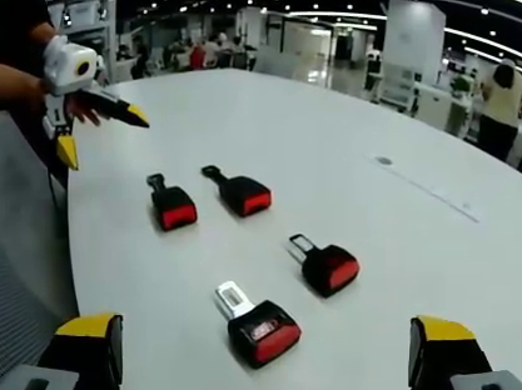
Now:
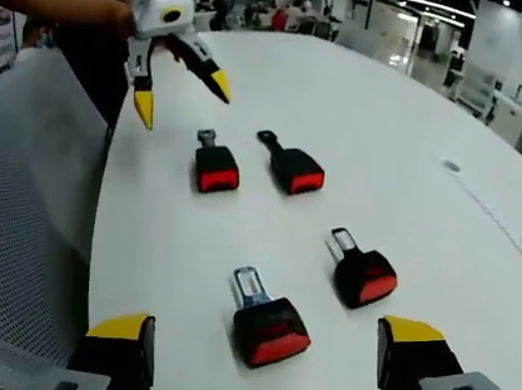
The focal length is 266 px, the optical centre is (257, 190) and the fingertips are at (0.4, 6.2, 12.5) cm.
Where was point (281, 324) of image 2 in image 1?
[271, 323]
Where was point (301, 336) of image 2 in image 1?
[292, 328]
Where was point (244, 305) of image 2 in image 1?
[233, 316]
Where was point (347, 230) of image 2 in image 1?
[303, 235]
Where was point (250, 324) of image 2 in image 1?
[245, 330]
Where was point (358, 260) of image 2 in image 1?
[319, 256]
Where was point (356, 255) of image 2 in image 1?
[316, 253]
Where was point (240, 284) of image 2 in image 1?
[224, 299]
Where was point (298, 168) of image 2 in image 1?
[246, 192]
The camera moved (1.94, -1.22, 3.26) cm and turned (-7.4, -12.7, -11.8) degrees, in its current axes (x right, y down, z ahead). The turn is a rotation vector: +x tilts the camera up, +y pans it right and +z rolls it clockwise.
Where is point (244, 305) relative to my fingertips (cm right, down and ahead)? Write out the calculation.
In image 1: (233, 316)
Lens distortion: too large to triangulate
Estimated depth: about 21.0 cm
Right of the camera: about -1.1 cm
Down from the camera: about 9.7 cm
Offset = (right, down, depth) - fingertips = (-1.1, 9.7, 21.0) - (0.4, 6.2, 12.5) = (-1.5, 3.5, 8.5) cm
Is that point where the fingertips would close? no
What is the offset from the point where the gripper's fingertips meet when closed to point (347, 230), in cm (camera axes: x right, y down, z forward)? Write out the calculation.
In image 1: (303, 235)
Lens distortion: too large to triangulate
Estimated depth: about 28.1 cm
Right of the camera: about 9.9 cm
Down from the camera: about 4.4 cm
Offset = (right, down, depth) - fingertips = (9.9, 4.4, 28.1) - (0.4, 6.2, 12.5) = (9.5, -1.8, 15.6) cm
Is that point where the fingertips would close? no
